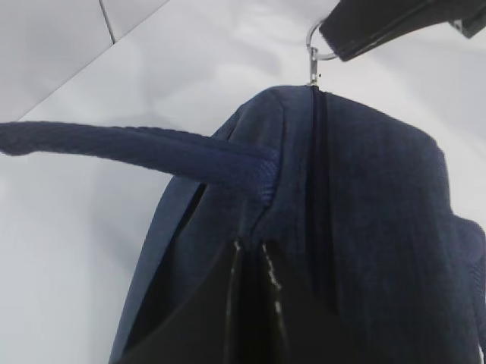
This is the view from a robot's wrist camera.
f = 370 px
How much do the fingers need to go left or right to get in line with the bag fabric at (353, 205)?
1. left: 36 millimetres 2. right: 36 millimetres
2
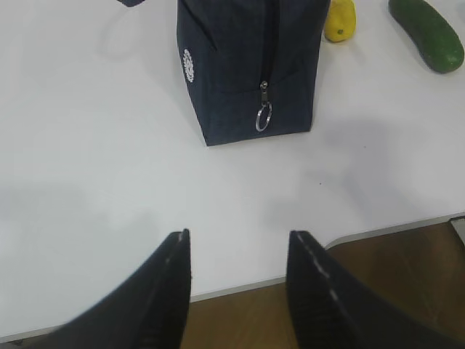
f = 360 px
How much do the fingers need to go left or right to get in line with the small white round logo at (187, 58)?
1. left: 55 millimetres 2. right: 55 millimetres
1
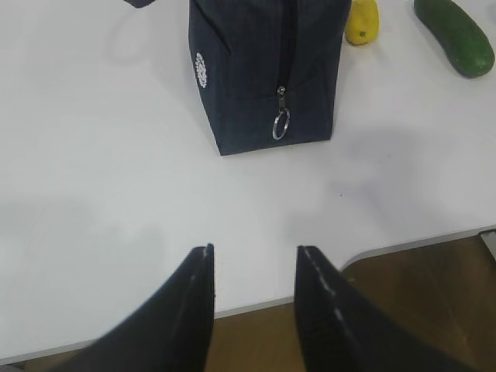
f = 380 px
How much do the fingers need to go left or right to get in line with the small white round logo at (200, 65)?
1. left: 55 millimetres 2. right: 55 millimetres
1
